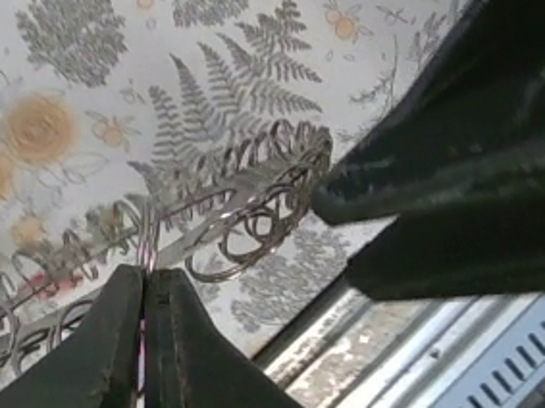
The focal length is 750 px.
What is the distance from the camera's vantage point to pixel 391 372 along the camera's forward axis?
469 millimetres

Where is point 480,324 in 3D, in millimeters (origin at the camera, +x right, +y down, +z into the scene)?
(126, 74, 487)

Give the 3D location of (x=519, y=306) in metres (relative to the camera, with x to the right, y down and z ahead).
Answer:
(0.151, 0.064, 0.495)

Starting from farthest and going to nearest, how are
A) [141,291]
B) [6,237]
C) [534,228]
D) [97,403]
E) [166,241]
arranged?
[166,241] > [6,237] > [534,228] > [141,291] > [97,403]

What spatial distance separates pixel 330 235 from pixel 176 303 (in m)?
0.342

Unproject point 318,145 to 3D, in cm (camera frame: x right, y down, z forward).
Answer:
(2.6, -3.5, 45.5)

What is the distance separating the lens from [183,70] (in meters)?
0.432

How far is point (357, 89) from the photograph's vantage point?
1.521 ft

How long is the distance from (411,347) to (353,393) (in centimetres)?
4.6

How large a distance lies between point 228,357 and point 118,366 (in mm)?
14

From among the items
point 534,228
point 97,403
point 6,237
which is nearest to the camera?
point 97,403

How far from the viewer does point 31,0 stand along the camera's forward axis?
405mm

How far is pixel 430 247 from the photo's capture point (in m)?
0.156

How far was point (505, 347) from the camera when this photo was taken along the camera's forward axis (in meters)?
0.492

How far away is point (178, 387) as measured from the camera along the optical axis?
0.285 feet

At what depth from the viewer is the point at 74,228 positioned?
0.412m

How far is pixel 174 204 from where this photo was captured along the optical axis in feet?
1.409

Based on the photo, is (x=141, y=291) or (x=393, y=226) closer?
(x=141, y=291)

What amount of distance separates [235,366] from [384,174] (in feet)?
0.198

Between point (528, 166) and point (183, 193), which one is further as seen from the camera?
point (183, 193)

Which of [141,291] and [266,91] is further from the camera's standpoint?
[266,91]

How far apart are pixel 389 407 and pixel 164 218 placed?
0.587ft

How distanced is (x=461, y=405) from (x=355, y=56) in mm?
223
